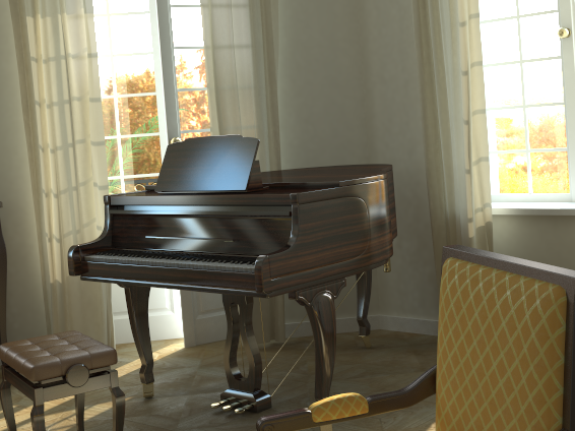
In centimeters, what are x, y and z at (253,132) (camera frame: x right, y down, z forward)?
(-23, -56, 610)

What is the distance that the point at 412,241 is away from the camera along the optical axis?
239 inches

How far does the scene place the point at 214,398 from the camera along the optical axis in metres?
5.09

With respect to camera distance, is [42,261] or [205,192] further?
[42,261]

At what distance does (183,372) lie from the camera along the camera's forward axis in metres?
5.72

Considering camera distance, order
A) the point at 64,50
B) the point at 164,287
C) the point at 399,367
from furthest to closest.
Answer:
1. the point at 64,50
2. the point at 399,367
3. the point at 164,287

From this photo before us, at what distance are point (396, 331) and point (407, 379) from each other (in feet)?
3.83

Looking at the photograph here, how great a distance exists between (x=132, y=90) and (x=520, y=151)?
109 inches

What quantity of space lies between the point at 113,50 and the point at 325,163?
1.73 meters

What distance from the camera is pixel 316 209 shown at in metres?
4.11

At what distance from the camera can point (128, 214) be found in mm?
4979

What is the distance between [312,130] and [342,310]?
1276 millimetres

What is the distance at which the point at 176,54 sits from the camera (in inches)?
246

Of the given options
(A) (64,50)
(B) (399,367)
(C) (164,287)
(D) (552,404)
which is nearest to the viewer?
(D) (552,404)

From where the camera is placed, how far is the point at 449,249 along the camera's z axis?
2.45 metres

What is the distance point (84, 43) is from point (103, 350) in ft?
9.04

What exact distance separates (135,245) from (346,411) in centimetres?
269

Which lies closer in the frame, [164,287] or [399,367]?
[164,287]

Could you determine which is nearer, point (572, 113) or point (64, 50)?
point (572, 113)

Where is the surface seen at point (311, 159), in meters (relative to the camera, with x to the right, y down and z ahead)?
(0.17, -0.39, 6.26)

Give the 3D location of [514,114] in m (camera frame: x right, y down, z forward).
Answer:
(1.48, -0.66, 5.75)

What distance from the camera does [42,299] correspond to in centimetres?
636

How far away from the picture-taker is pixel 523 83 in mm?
5661
